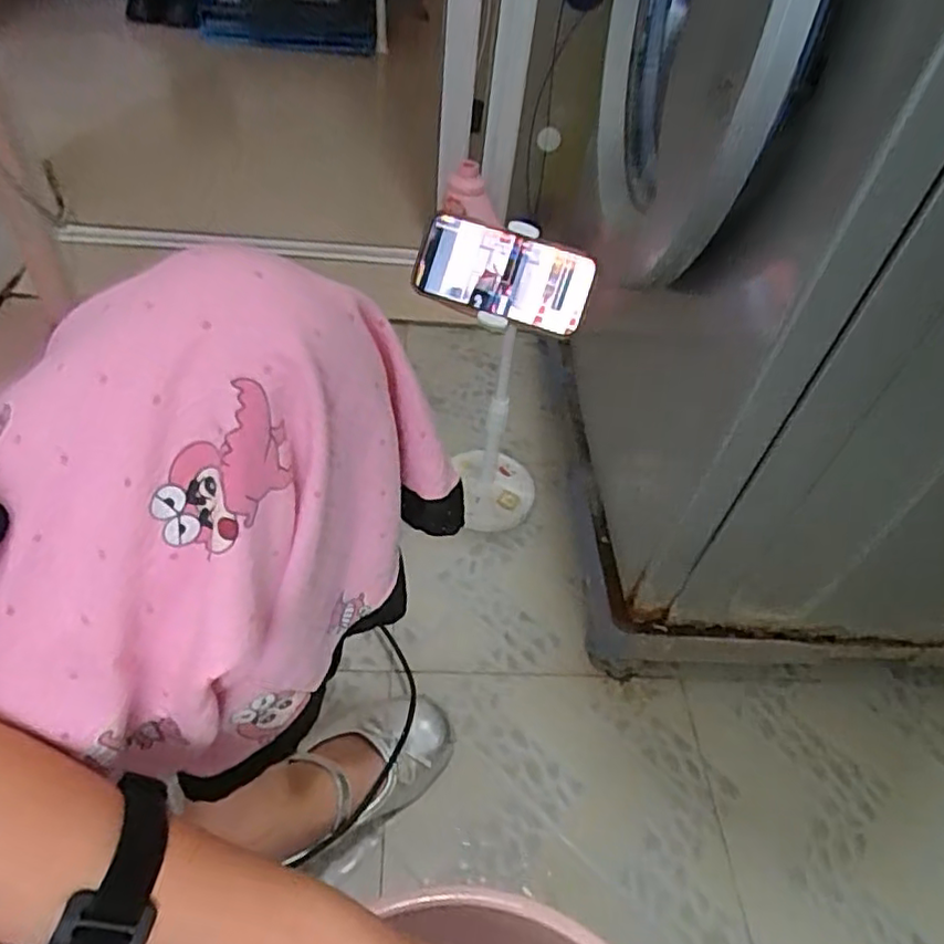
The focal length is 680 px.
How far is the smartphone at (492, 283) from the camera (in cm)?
57.9
